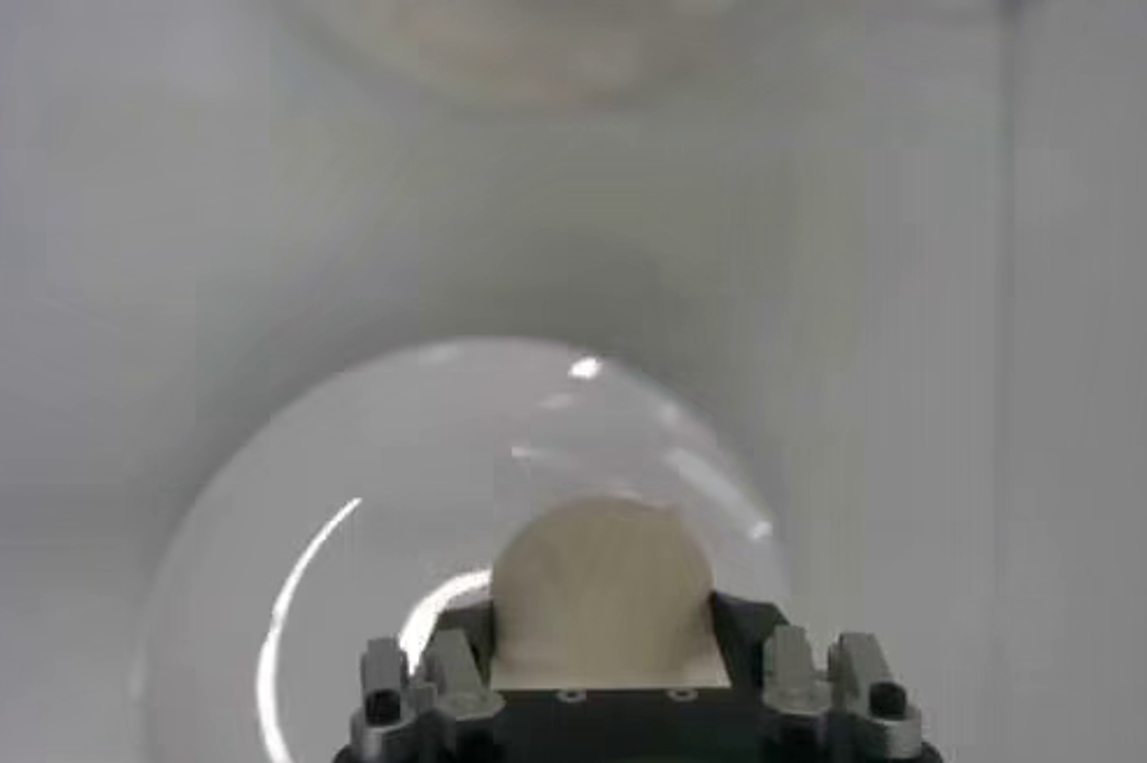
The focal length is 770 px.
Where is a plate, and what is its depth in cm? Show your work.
Position in the image: (347, 480)
Edge pixels: (148, 711), (699, 418)
Size in the image = √((699 − 148)² + (711 − 418)²) = 624 px
Actual size ≈ 28.2 cm
Depth = focal length × actual size / size in the image = 770 × 28.2 / 624 = 34.8 cm
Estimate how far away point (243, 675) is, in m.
0.343
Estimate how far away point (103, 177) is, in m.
0.333
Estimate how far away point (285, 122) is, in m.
0.354
